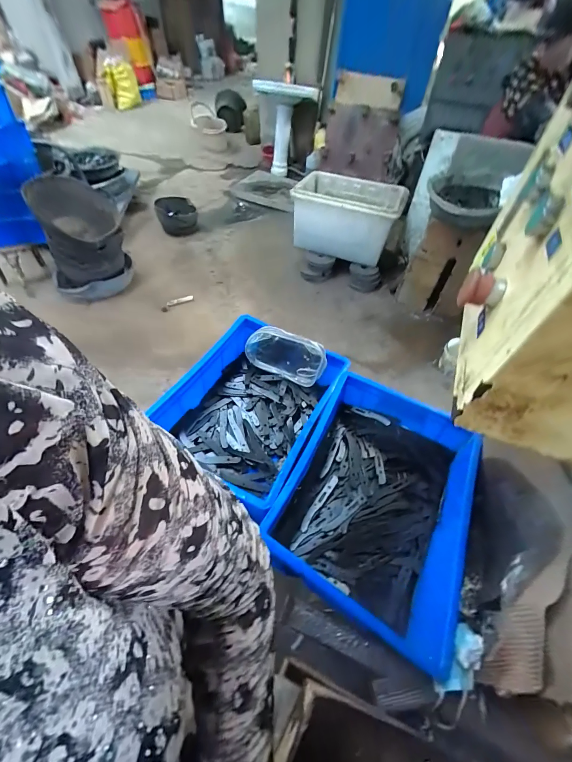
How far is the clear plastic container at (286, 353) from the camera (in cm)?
74.5
